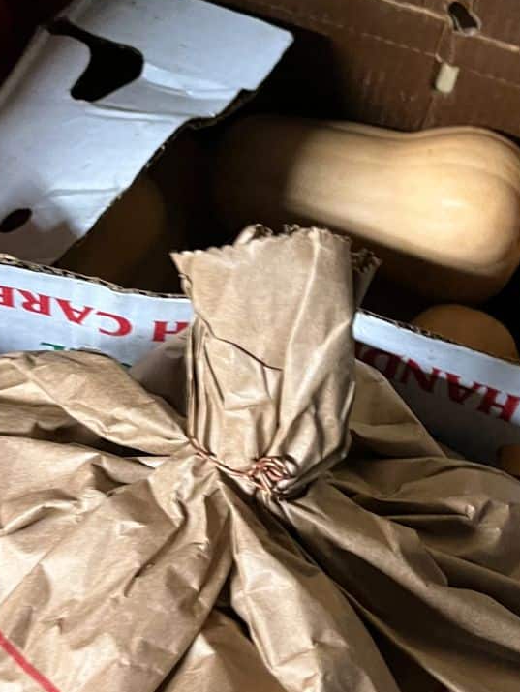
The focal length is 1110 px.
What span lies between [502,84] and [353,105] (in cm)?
16

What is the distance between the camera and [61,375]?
0.71 meters

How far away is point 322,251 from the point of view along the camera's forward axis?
1.93 feet

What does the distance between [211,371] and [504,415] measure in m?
0.27

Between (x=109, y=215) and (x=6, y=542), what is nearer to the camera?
(x=6, y=542)

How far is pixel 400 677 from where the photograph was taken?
641mm

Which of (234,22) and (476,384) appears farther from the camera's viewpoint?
(234,22)

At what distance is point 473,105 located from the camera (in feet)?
3.31

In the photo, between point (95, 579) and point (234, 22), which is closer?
point (95, 579)

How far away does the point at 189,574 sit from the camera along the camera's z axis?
619 millimetres

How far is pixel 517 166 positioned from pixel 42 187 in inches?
16.5

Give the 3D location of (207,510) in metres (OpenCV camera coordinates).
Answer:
(-0.03, 0.09, 0.64)

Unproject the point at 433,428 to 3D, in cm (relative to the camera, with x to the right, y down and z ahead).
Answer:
(13, 6, 85)

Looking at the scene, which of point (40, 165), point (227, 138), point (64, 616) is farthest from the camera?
point (227, 138)

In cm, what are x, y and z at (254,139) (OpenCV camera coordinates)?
(-1, -20, 104)

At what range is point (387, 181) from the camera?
101 centimetres

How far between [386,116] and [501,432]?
39 cm

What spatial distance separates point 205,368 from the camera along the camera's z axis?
0.63 meters

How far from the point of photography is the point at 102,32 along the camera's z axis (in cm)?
96

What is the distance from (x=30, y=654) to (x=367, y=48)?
630 mm

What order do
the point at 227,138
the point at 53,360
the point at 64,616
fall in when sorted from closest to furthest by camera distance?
the point at 64,616 < the point at 53,360 < the point at 227,138

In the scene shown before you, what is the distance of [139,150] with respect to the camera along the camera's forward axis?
87cm

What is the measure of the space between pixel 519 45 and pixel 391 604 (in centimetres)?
51
